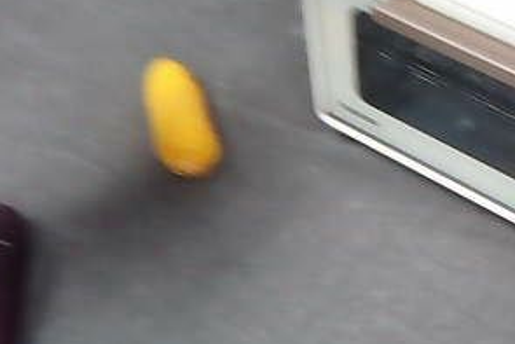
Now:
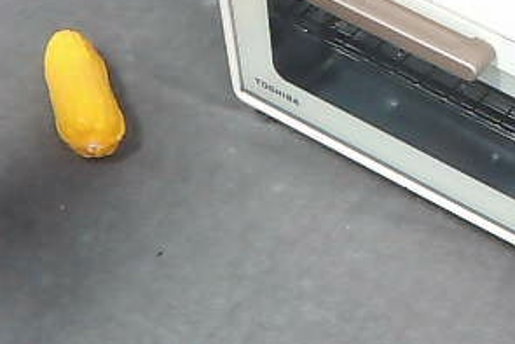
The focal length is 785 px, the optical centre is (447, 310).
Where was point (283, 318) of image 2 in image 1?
[356, 327]
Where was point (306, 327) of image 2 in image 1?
[378, 335]
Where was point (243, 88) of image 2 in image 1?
[327, 111]
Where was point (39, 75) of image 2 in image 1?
[141, 103]
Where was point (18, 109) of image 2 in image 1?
[120, 132]
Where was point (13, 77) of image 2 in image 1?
[116, 103]
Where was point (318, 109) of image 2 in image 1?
[396, 129]
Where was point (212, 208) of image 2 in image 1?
[293, 223]
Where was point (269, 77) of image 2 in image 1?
[352, 101]
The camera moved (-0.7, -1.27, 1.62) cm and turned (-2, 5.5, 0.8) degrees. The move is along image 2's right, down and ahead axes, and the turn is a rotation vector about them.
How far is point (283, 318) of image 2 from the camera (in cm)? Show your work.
Same point in image 1: (356, 327)
Lens distortion: small
With the camera's turn undone = (356, 327) rotated by (2, -5.5, -0.8) degrees = (279, 301)
Parallax in y = 301 - 318 = -17 px
Pixels from centre = 301 - 310 = -9 px
Depth = (focal length · move down - pixels from centre · move ahead) / parallax = (785 · (-1.27) - (-9) · 1.62) / (-17) = (-996.95 - (-14.58)) / (-17) = -982.37 / (-17) = 57.8 cm
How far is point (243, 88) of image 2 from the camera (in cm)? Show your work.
Same point in image 1: (327, 111)
Lens distortion: small
With the camera's turn undone = (327, 111) rotated by (2, -5.5, -0.8) degrees = (244, 80)
Parallax in y = 80 - 88 = -8 px, too small to triangulate
Estimated depth ≈ 64.9 cm
